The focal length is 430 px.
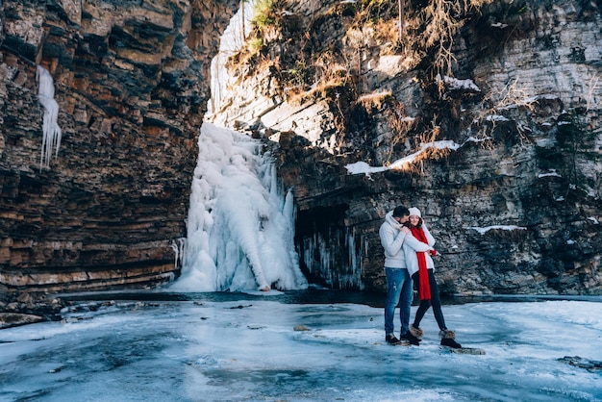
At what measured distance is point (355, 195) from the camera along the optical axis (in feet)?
50.8

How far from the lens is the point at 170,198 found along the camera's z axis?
14945mm

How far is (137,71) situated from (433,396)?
11529mm

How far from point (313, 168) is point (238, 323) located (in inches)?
407

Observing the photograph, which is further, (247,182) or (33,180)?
(247,182)

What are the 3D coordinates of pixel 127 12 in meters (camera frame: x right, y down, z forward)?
(-4.47, -4.84, 10.96)

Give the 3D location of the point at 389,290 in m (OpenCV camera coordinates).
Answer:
(1.08, 1.09, 5.17)

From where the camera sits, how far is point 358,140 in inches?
629

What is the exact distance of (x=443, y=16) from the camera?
14.9 m

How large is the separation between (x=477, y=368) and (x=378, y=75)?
1411 centimetres

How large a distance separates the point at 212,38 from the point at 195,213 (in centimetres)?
621

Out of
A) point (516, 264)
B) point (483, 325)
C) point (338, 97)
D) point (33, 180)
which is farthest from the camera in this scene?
point (338, 97)

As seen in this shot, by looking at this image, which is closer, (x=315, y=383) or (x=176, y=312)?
(x=315, y=383)

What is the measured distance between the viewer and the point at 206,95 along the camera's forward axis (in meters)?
14.2

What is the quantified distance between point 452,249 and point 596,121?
19.8ft

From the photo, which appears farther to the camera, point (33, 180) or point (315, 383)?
point (33, 180)

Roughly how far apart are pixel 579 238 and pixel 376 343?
10.8 metres

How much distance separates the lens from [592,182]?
43.3 ft

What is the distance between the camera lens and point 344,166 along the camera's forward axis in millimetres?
15672

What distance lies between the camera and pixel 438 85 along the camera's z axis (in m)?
15.0

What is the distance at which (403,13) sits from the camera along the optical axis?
53.4 feet

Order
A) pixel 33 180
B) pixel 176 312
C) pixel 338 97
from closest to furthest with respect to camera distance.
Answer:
pixel 176 312, pixel 33 180, pixel 338 97

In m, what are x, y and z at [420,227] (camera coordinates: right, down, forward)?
(1.46, 0.32, 5.18)
